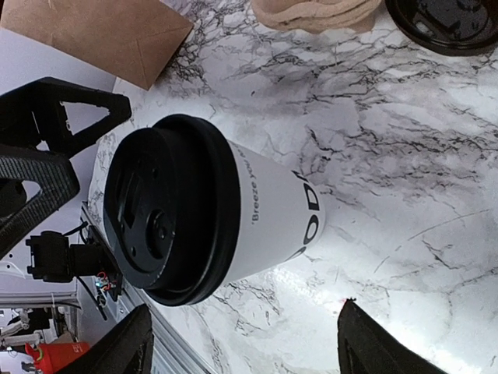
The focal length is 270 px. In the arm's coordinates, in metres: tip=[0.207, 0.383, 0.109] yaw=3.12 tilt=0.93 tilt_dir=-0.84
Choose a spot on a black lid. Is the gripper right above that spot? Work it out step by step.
Black lid: at (172, 199)
Spot straight below the gripper: (342, 279)
Gap right in the picture ≈ -0.009 m
Gap up in the picture ≈ 0.046 m
Picture right, in the arm's axes = (cos(yaw), sin(yaw)) = (cos(3.12), sin(3.12)) = (-1.000, 0.022)
Picture up, in the arm's axes = (-sin(yaw), cos(yaw)) = (-0.022, -1.000)
Move = gap right × picture right + gap up × picture up = -0.009 × (-1.000, 0.022) + 0.046 × (-0.022, -1.000) = (0.008, -0.046) m
Target = tip + move = (0.207, 0.383) + (0.008, -0.046) = (0.215, 0.337) m
Distance to move = √(0.008² + (-0.046)²) = 0.047 m
Lined up (within 0.02 m)? 0.047 ≥ 0.02, so no
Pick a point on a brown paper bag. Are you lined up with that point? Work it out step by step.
Brown paper bag: at (128, 38)
Spot straight below the gripper: (342, 279)
Gap right in the picture ≈ -0.216 m
Gap up in the picture ≈ 0.276 m
Picture right, in the arm's axes = (cos(yaw), sin(yaw)) = (cos(3.12), sin(3.12)) = (-1.000, 0.022)
Picture up, in the arm's axes = (-sin(yaw), cos(yaw)) = (-0.022, -1.000)
Move = gap right × picture right + gap up × picture up = -0.216 × (-1.000, 0.022) + 0.276 × (-0.022, -1.000) = (0.210, -0.281) m
Target = tip + move = (0.207, 0.383) + (0.210, -0.281) = (0.417, 0.102) m
Distance to move = √(0.210² + (-0.281)²) = 0.351 m
Lined up (within 0.02 m)? 0.351 ≥ 0.02, so no
